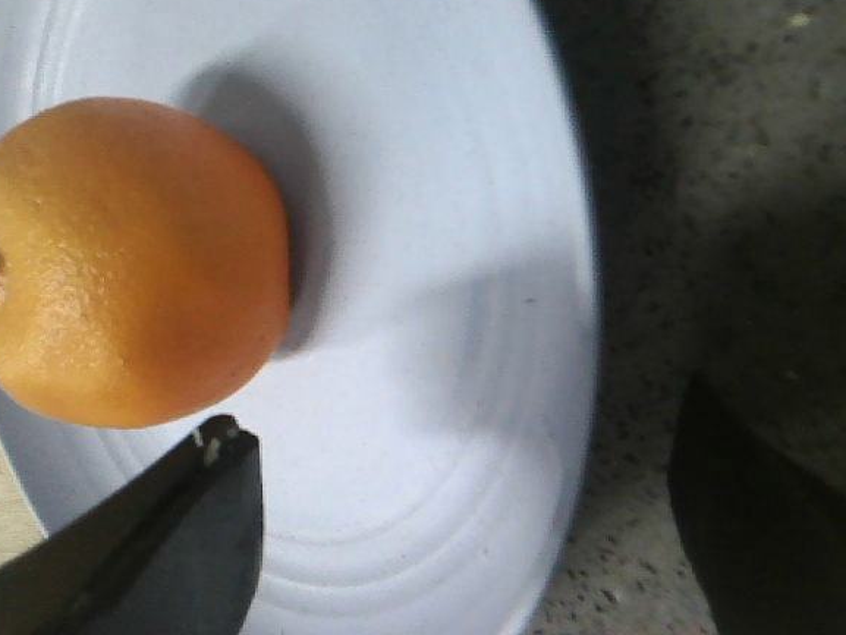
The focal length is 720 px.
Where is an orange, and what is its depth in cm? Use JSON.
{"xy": [135, 296], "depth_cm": 13.5}
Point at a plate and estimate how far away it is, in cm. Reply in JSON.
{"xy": [380, 63], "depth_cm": 16.1}
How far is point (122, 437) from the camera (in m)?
0.234
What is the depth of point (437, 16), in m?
0.142
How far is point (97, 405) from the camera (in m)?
0.146
